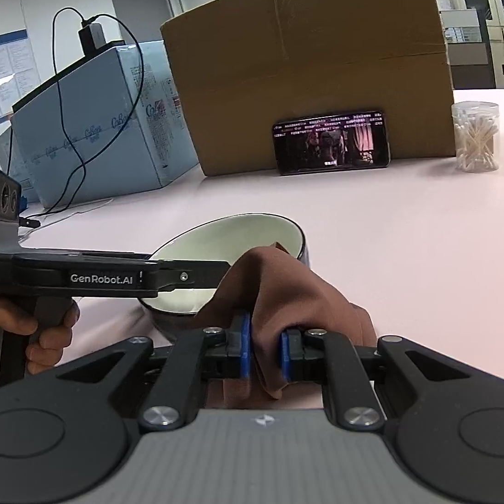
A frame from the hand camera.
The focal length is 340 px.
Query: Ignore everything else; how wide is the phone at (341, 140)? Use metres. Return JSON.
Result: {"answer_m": 0.078}
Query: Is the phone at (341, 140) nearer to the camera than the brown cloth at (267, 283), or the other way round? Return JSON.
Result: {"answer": "brown cloth"}
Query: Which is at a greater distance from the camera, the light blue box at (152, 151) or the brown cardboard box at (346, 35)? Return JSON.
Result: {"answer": "light blue box"}
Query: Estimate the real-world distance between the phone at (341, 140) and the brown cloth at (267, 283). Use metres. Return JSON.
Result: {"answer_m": 0.380}
